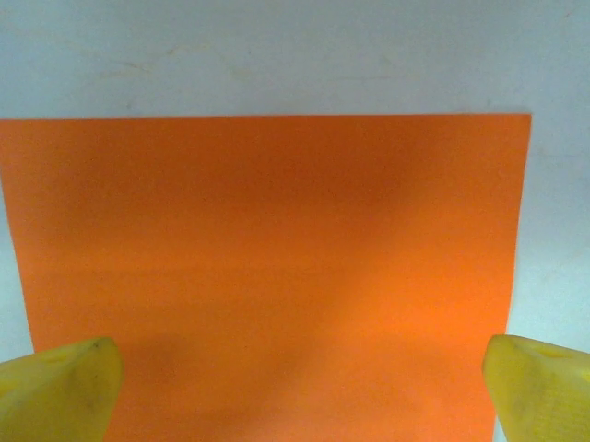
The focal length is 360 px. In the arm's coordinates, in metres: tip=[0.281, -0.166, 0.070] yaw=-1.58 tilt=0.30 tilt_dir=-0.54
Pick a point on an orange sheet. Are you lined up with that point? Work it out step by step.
Orange sheet: pixel (296, 278)
Going straight down, the gripper lands at: (280, 283)
Error right in the picture ≈ 0.006 m
Error up in the picture ≈ 0.001 m
Picture right, in the arm's axes = (cos(yaw), sin(yaw)) = (cos(-1.58), sin(-1.58)) = (-0.009, -1.000)
Picture up, in the arm's axes = (-sin(yaw), cos(yaw)) = (1.000, -0.009)
Move = error right × picture right + error up × picture up = 0.006 × (-0.009, -1.000) + 0.001 × (1.000, -0.009) = (0.001, -0.006) m
New position = tip + move = (0.281, -0.166) + (0.001, -0.006) = (0.282, -0.172) m
Length of the move = √(0.001² + (-0.006)²) = 0.006 m
Lined up (within 0.02 m)? 0.006 < 0.02, so yes
